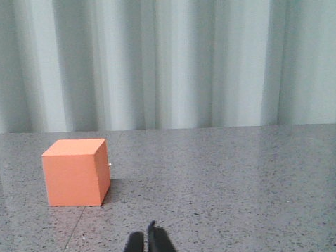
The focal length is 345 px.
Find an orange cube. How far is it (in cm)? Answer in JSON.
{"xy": [75, 172], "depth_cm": 38.2}
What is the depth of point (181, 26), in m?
0.633
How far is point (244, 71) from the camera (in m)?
0.665
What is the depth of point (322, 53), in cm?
64.8
